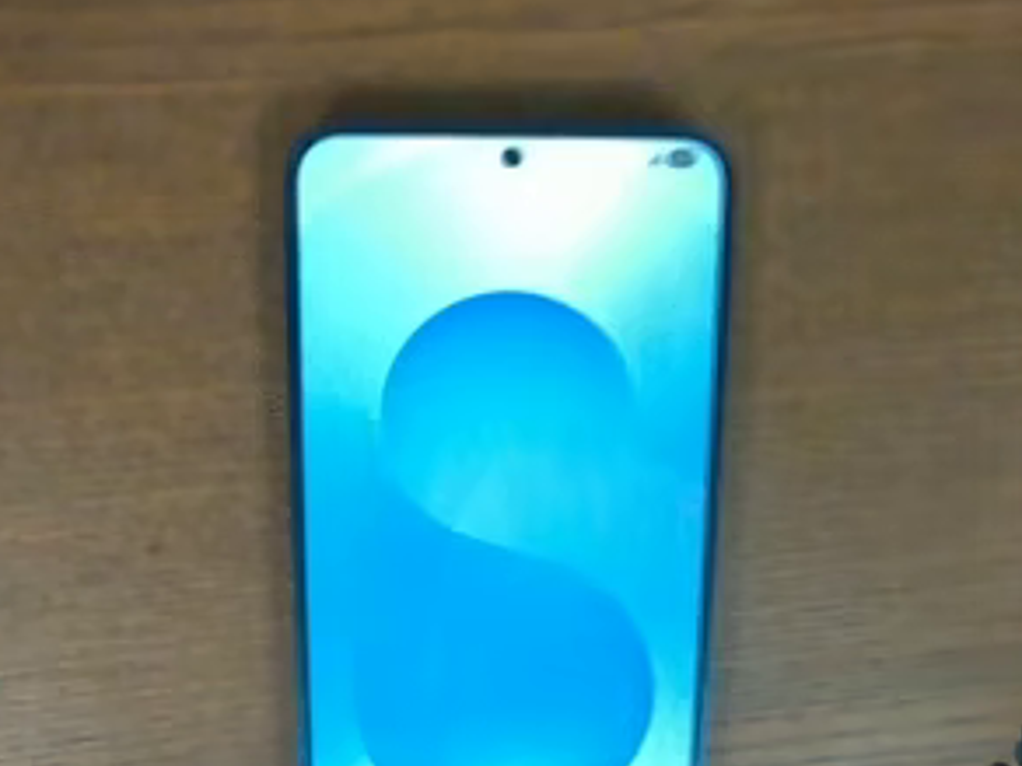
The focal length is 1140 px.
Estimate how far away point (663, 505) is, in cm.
20.5
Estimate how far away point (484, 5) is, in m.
0.194
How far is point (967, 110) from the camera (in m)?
0.203
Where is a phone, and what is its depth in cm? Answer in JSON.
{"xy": [502, 253], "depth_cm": 19.4}
